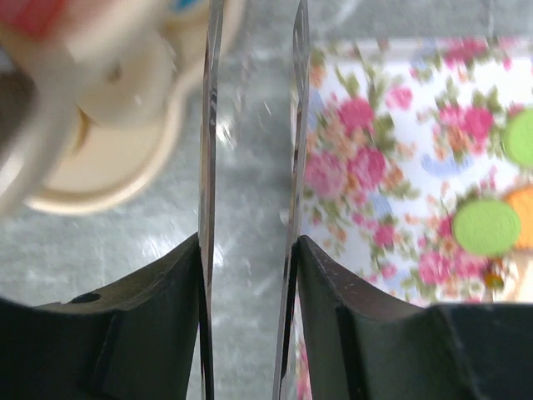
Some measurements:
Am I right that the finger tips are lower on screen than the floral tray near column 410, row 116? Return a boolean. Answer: true
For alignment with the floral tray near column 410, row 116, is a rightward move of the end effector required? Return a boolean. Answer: true
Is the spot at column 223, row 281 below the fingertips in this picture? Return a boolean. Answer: true
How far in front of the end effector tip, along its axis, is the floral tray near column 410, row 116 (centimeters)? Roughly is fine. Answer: roughly 12 cm
